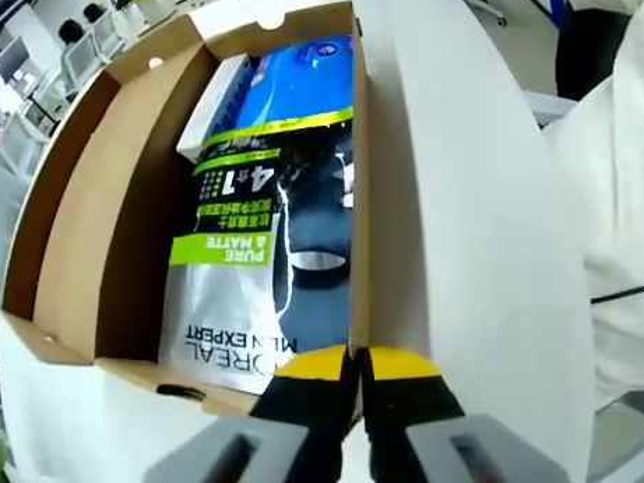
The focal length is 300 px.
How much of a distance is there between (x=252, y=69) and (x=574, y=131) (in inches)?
12.21

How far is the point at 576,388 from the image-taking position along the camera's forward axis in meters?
0.125

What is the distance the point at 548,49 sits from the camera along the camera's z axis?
1.053 m

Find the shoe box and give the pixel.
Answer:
(358, 194)

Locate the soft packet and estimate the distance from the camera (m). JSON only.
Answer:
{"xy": [257, 229], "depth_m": 0.153}

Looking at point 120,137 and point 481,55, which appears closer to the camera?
point 120,137

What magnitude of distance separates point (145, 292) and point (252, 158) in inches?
4.63

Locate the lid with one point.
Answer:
(92, 229)

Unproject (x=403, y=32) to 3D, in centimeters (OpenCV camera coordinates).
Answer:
(9.6, -25.9, 28.9)

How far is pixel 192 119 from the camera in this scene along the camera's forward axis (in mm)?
212

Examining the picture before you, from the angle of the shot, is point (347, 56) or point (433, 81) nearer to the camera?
point (347, 56)

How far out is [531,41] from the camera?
3.622 feet

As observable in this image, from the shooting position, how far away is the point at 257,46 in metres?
0.231

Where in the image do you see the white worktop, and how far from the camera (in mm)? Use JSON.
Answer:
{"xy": [470, 229], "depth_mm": 189}

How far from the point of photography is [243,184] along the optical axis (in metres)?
0.166

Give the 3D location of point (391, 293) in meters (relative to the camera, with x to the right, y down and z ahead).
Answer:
(0.046, 0.035, 0.190)

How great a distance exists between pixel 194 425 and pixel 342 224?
20.4 cm

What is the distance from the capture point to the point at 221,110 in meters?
0.212

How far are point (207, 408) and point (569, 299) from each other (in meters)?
0.225

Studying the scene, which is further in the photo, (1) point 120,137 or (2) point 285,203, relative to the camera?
(1) point 120,137

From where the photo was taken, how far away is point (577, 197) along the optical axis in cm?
16.5
